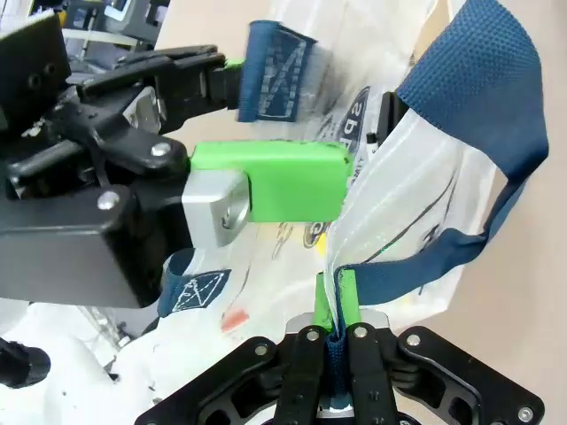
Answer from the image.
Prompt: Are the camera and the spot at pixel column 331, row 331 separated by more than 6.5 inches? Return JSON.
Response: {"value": false}

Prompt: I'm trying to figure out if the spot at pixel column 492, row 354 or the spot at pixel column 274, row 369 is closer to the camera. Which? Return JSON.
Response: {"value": "spot at pixel column 274, row 369"}

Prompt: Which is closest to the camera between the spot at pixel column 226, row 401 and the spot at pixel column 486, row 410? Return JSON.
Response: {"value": "spot at pixel column 486, row 410"}

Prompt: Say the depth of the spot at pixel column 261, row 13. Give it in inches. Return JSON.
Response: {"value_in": 15.9}

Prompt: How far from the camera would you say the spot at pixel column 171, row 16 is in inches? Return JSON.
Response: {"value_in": 20.3}

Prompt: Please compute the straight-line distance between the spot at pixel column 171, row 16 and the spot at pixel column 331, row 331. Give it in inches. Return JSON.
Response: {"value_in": 25.2}

